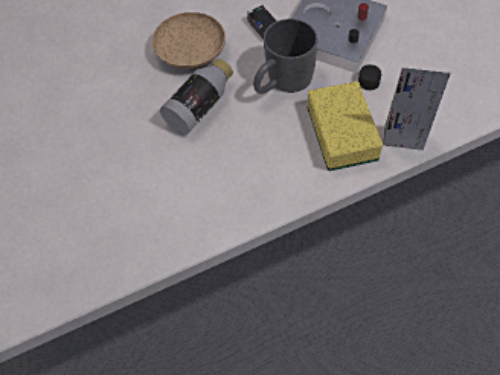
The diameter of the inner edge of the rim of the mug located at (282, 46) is 7 cm.
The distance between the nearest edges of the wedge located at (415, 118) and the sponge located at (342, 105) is 1 cm.
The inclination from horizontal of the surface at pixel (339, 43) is 0°.
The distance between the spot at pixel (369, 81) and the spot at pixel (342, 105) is 7 cm.
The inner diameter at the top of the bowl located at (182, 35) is 10 cm.
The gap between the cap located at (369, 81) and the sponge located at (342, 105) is 2 cm.
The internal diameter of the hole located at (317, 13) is 4 cm.
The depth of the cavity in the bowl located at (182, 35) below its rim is 2 cm.
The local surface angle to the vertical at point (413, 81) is 0°.
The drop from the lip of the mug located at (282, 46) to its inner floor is 7 cm.
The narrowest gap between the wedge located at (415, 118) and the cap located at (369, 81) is 6 cm.
